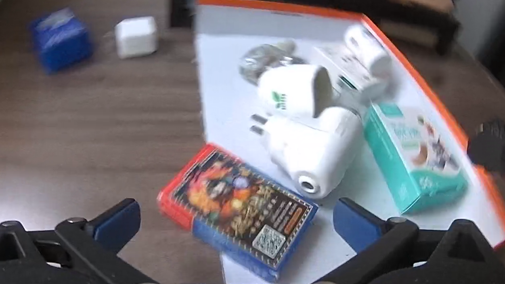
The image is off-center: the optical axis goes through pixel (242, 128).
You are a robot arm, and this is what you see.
1. Determine the vector, in cm, from the camera's origin to the white plug adapter, with components along x right, y down, z forward.
(5.1, 1.5, 19.4)
